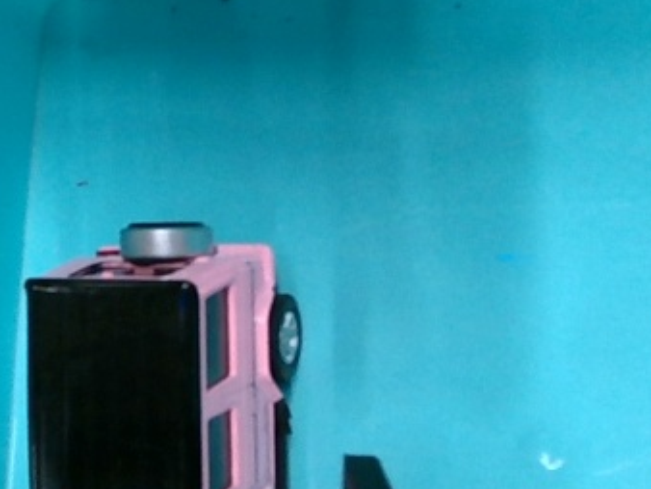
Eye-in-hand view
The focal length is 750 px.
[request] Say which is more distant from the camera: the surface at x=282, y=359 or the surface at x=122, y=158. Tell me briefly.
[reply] The surface at x=122, y=158 is further away.
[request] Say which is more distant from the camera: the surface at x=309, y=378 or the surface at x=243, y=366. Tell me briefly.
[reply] The surface at x=309, y=378 is further away.
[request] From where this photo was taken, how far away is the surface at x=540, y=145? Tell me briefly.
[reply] About 7.2 inches.
